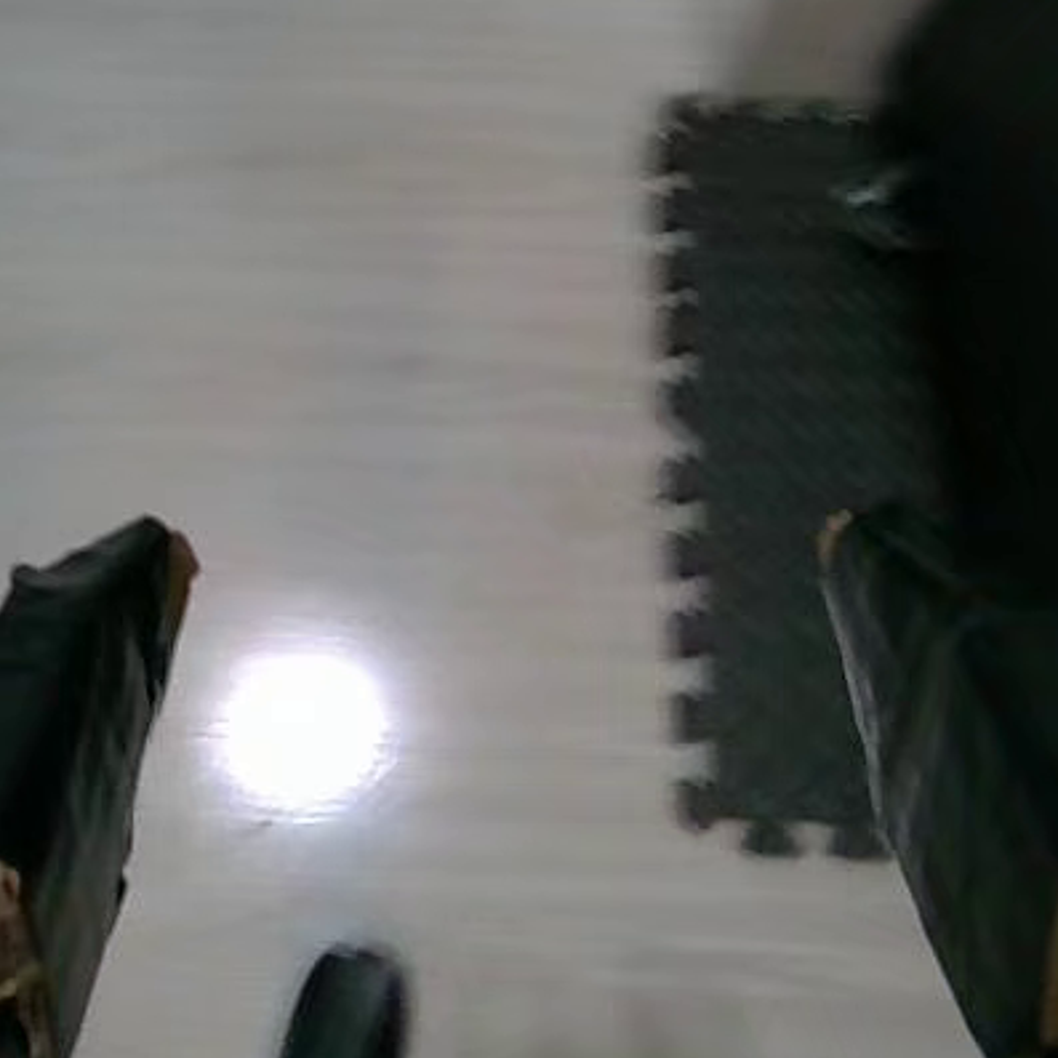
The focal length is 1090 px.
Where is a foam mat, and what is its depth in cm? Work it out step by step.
Position in the image: (784, 470)
Edge pixels: (656, 481), (933, 474)
Span in pixels = √((933 − 656)² + (481 − 474)²) = 277 px
Actual span ≈ 18.2 cm
Depth = focal length × actual span / span in pixels = 1090 × 18.2 / 277 = 71.6 cm
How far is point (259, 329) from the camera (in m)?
0.81
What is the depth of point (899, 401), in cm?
74.2
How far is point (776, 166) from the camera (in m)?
0.82
